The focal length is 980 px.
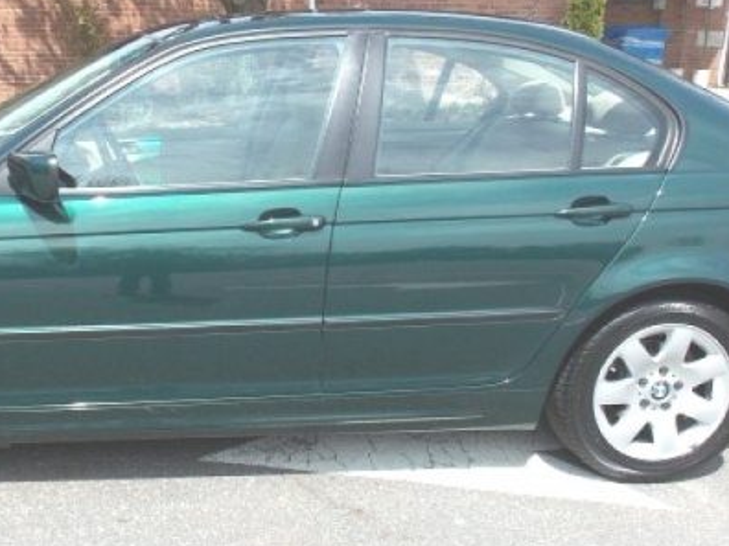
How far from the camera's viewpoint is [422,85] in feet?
11.3

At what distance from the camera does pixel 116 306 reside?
3.08 metres

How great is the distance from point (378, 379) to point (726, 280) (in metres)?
1.24

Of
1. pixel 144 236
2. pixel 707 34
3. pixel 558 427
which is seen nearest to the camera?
pixel 144 236

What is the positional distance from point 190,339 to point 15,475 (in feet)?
2.90

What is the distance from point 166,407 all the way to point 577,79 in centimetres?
182

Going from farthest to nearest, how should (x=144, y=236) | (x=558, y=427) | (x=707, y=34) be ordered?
(x=707, y=34) > (x=558, y=427) > (x=144, y=236)

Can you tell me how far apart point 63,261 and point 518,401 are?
64.8 inches

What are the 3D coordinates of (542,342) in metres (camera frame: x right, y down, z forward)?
(0.60, 0.24, 3.47)

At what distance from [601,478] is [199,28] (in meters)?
2.17

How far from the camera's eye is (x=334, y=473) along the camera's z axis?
3.60m

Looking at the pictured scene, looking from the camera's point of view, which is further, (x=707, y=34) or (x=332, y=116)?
(x=707, y=34)

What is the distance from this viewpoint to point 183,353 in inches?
125

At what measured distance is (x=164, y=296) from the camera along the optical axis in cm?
311

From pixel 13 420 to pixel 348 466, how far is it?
1.25 metres

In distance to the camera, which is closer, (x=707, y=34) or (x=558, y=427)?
(x=558, y=427)

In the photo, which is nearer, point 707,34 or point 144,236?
point 144,236

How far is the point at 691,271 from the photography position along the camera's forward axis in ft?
11.5

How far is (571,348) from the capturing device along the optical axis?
3.53 meters

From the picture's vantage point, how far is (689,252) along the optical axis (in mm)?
3508

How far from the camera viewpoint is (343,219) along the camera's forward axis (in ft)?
10.6

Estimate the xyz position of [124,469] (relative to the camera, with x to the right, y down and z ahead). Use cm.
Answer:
(-88, 72, 349)

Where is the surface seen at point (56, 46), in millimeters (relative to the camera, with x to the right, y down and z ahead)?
(-3998, -2940, 12523)
